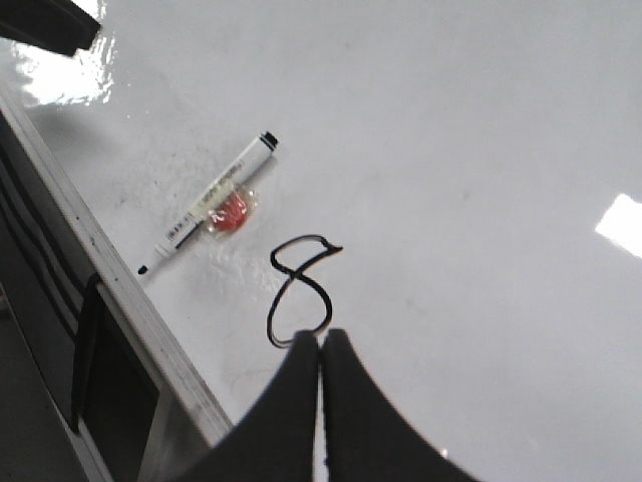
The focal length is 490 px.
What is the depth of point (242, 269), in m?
0.345
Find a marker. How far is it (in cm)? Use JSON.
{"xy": [257, 153], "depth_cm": 36.7}
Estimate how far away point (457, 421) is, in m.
0.263
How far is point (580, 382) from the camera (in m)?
0.251
